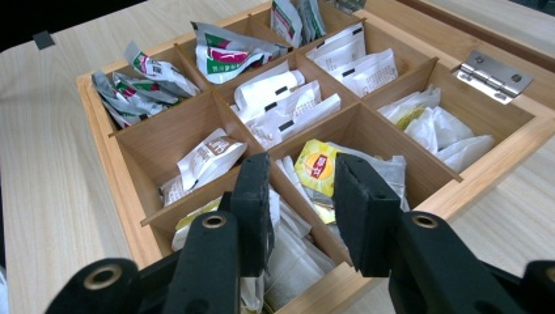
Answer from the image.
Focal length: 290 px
farther from camera (the spot at (530, 83) vs the spot at (515, 202)): the spot at (515, 202)
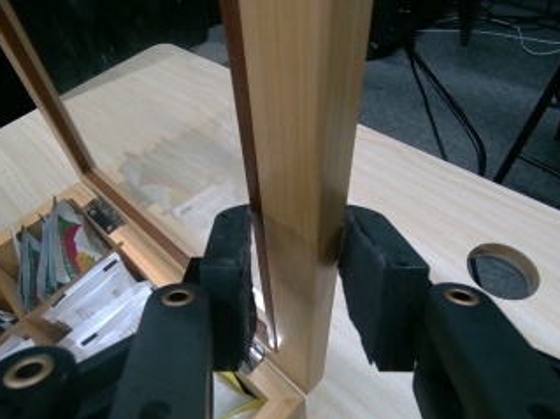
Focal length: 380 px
farther from camera (the spot at (476, 100) vs the spot at (155, 344)): the spot at (476, 100)
